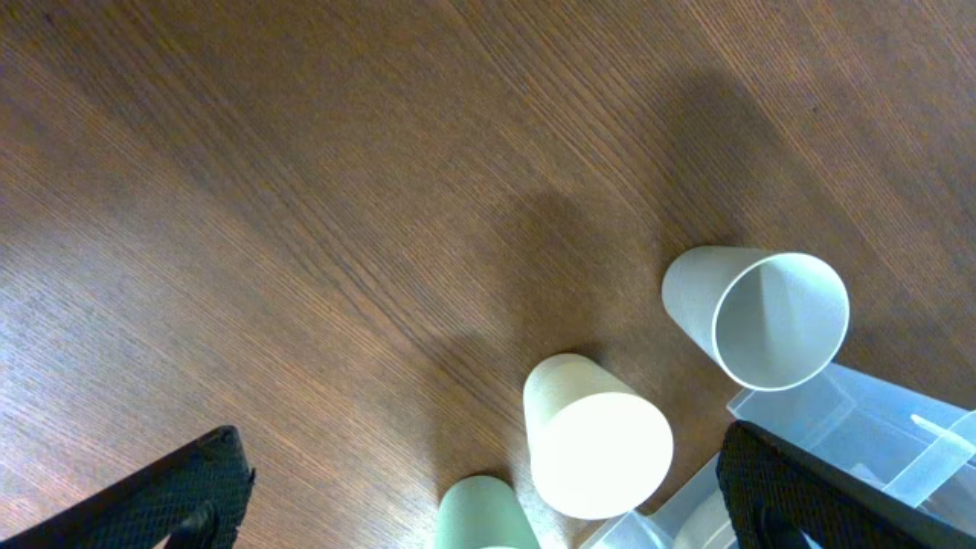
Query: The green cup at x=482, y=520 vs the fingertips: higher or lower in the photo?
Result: lower
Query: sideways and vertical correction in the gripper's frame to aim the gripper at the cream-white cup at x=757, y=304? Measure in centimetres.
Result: right: 17.4 centimetres, then down: 8.5 centimetres
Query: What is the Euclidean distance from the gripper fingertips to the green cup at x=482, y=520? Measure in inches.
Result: around 9.1 inches
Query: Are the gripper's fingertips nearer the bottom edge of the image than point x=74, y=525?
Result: no
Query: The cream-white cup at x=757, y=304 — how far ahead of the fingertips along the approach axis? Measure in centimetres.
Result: around 20.9 centimetres
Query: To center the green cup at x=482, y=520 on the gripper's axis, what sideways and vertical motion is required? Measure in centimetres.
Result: left: 0.4 centimetres, then down: 19.0 centimetres
